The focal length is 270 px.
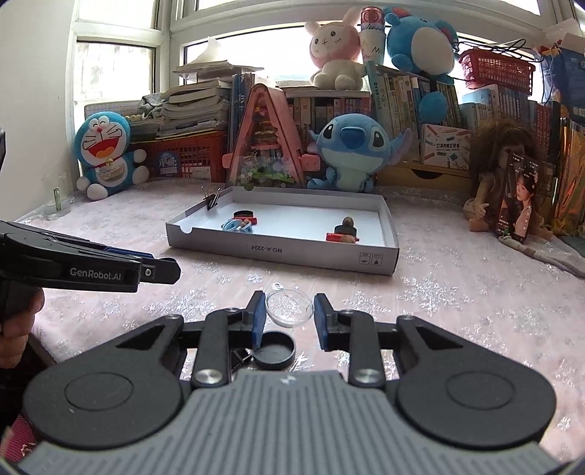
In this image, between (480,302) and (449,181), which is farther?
(449,181)

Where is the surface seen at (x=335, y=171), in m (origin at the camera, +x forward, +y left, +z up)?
(0.528, -0.092, 0.120)

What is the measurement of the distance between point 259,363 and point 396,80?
67.6 cm

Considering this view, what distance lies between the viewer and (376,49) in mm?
559

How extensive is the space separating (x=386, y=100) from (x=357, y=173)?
24.8 centimetres

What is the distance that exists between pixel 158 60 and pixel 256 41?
0.392 metres

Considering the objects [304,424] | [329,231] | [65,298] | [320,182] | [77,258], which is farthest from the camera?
[320,182]

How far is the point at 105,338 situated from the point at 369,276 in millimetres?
286

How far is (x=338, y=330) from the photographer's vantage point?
9.4 cm

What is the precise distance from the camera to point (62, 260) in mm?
99

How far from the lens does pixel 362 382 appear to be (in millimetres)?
55

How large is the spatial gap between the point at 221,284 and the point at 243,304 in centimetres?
4.5

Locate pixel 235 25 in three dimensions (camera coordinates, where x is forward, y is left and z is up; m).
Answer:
(0.735, 0.187, 0.720)

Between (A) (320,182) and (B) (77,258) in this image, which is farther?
(A) (320,182)

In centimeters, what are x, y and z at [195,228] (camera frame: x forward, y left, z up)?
(33.7, 12.0, 0.5)

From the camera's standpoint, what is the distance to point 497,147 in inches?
15.84

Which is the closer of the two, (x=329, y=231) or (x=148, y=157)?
(x=329, y=231)

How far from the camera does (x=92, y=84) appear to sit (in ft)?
1.971

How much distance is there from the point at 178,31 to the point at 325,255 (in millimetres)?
1059

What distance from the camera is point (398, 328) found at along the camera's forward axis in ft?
0.276

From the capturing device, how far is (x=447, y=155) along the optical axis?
21.19 inches

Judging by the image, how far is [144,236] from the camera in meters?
0.396

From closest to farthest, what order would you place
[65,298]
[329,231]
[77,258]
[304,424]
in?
[304,424] < [77,258] < [65,298] < [329,231]
